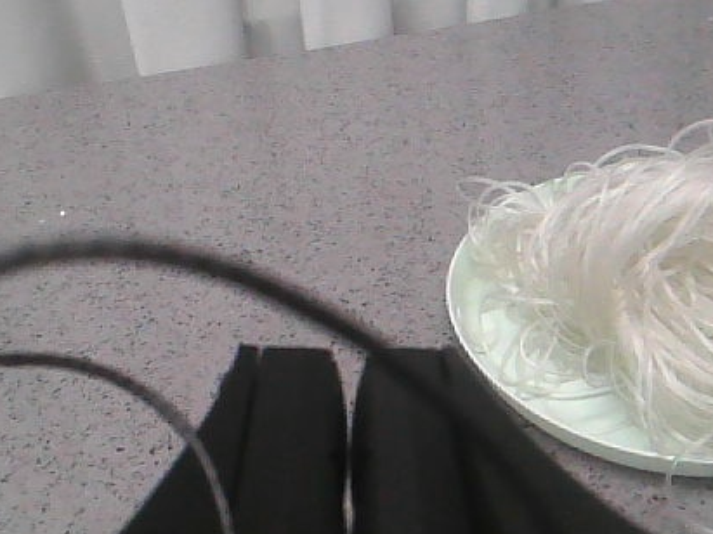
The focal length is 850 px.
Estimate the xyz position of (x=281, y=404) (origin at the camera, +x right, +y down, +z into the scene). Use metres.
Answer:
(-0.009, 0.016, 0.101)

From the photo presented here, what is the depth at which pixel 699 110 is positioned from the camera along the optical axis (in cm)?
51.4

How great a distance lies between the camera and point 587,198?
1.083 feet

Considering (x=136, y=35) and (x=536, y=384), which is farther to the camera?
(x=136, y=35)

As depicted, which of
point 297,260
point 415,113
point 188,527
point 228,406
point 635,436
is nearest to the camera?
point 188,527

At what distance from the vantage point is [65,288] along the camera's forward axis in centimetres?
44.8

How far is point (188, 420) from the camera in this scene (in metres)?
0.367

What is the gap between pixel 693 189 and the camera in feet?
0.986

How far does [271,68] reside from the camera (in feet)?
2.065

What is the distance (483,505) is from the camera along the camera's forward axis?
0.278ft

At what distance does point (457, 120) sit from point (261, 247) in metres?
0.164

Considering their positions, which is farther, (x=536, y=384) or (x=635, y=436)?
(x=536, y=384)

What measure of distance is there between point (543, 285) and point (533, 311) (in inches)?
1.48

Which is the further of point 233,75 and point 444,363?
point 233,75

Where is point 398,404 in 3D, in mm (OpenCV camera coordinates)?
(5, 17, 106)

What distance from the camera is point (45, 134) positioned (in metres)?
0.589

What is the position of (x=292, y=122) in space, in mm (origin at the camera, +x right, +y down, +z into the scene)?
(-43, -97, 562)

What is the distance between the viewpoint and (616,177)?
0.324 m

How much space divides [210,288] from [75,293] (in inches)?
2.84

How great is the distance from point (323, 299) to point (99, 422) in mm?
117

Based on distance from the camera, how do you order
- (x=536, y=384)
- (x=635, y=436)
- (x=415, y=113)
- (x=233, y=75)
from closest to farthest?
(x=635, y=436) < (x=536, y=384) < (x=415, y=113) < (x=233, y=75)

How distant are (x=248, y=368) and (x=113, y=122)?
0.521 m

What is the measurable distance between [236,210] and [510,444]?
410 mm
